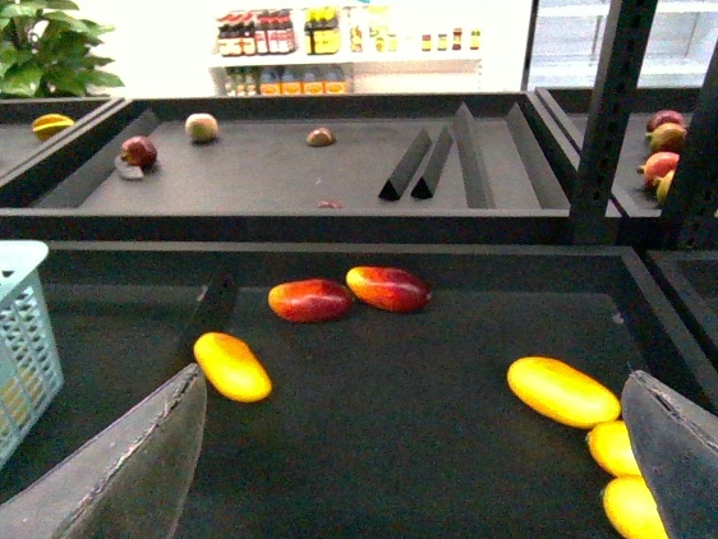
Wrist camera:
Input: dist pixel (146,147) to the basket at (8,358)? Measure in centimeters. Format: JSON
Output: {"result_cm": 84.9}
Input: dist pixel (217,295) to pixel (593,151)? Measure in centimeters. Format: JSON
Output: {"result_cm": 59.6}
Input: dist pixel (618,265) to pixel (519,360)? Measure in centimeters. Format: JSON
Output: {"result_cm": 27.1}
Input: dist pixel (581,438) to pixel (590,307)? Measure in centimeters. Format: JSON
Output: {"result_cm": 26.1}
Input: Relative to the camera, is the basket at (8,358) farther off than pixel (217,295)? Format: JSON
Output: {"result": false}
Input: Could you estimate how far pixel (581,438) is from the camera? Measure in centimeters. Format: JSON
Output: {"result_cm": 56.3}
